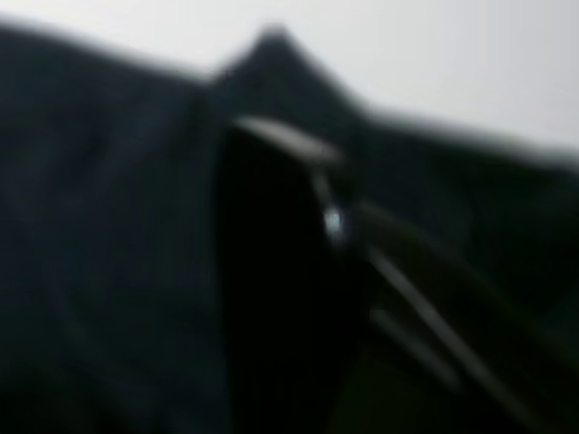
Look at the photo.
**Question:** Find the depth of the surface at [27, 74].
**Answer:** About 224 mm.

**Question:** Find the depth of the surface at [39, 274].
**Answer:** About 195 mm.

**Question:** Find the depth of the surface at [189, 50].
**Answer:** About 270 mm.

